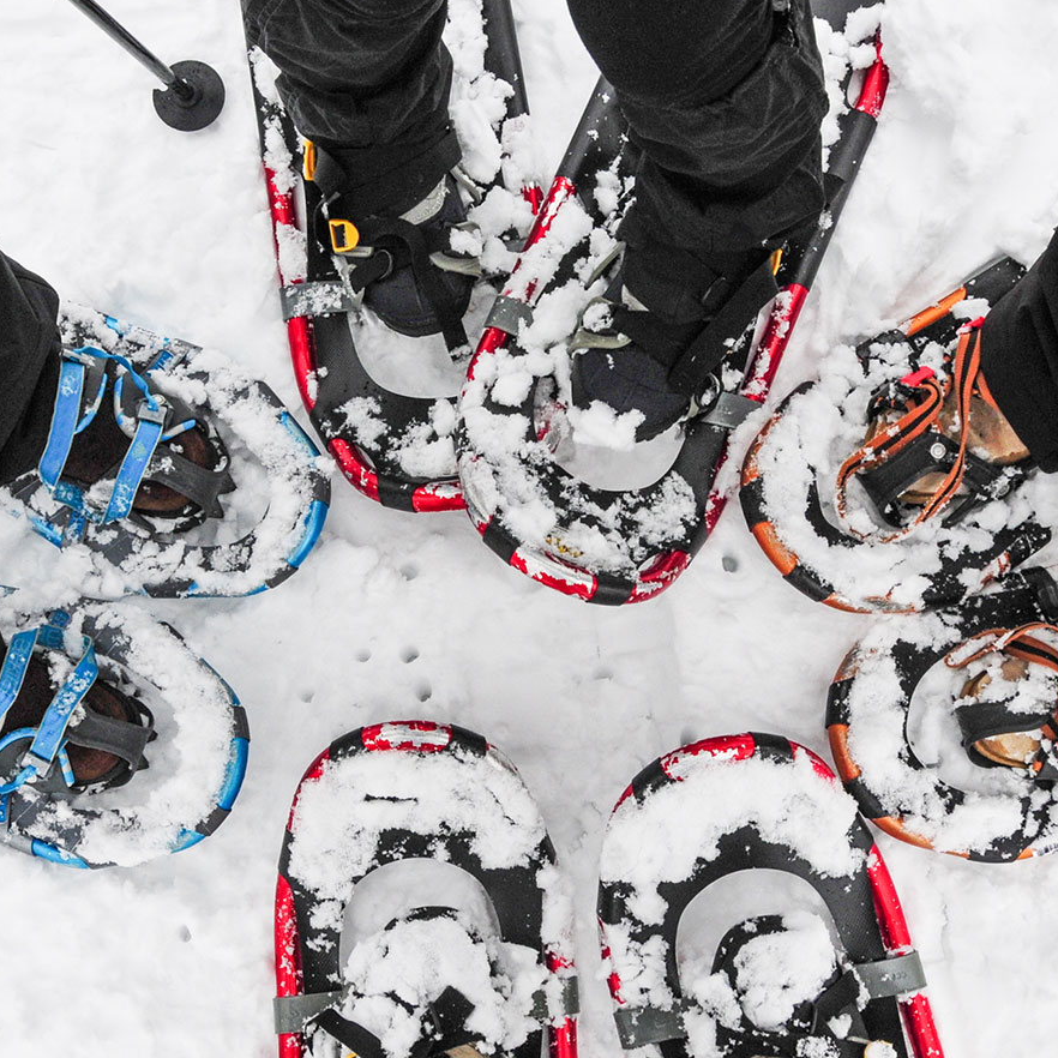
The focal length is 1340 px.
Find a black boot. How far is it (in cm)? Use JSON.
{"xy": [402, 232], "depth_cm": 102.3}
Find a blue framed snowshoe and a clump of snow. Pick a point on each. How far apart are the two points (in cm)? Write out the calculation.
Blue framed snowshoe: at (156, 449), depth ~ 104.2 cm
Clump of snow: at (774, 975), depth ~ 99.6 cm
Gap in the image plane ~ 61.4 cm
Depth gap = 104.2 - 99.6 = 4.6 cm
Total distance = sqrt(gap in the image plane**2 + depth gap**2) = sqrt(61.4**2 + 4.6**2) = 61.6 cm
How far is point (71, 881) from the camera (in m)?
1.108
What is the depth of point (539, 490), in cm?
105.6
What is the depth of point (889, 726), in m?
1.056
